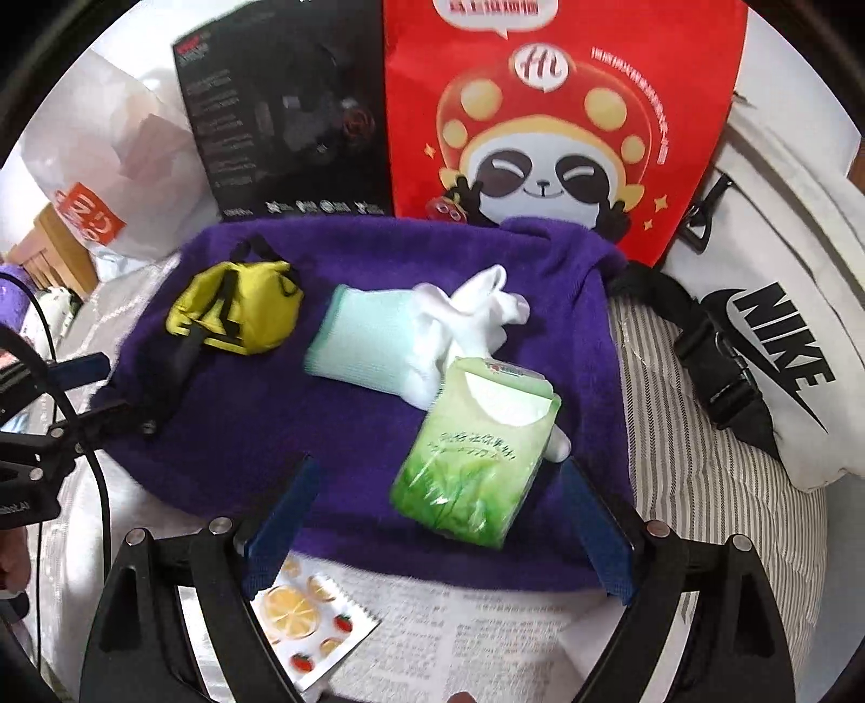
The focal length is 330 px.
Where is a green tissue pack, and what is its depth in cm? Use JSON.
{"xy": [479, 454], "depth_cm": 13.4}
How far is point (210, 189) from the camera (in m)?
0.261
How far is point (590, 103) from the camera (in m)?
0.140
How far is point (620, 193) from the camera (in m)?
0.184
